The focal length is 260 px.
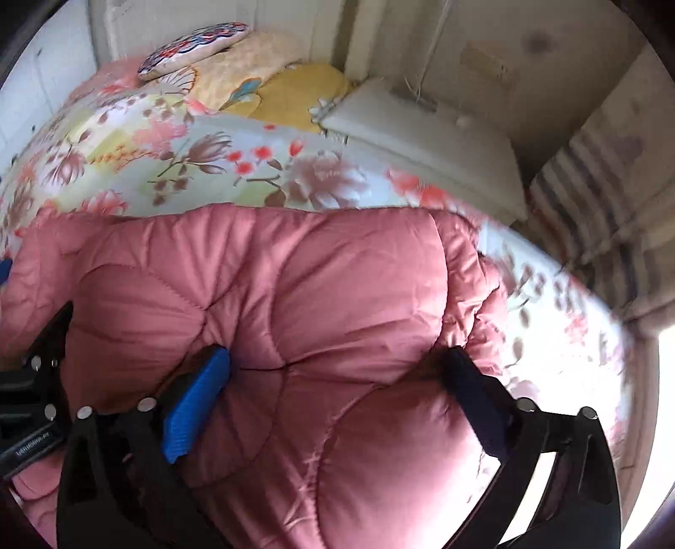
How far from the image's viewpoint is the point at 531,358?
6.27 inches

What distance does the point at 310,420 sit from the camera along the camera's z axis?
0.081 metres

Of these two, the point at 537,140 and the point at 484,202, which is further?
the point at 537,140

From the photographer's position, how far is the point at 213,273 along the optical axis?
0.102 m

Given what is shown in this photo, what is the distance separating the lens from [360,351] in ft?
0.300

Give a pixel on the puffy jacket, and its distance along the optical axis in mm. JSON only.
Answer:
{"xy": [295, 274], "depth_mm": 100}

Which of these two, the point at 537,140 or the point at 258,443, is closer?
the point at 258,443

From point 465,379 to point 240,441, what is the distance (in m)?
0.086

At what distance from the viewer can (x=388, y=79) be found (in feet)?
1.941

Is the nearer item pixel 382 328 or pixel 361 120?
pixel 382 328

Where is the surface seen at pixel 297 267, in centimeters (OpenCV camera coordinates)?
(-1.6, -0.5, 10.1)

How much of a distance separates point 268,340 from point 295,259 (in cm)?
3.3

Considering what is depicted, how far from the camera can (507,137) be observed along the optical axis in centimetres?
58.4

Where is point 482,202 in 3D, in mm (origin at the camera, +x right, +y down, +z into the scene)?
(286, -153, 445)

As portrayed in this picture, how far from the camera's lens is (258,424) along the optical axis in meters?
0.083

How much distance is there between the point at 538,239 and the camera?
467mm

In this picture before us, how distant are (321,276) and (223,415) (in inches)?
2.67

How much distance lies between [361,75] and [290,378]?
84.2cm
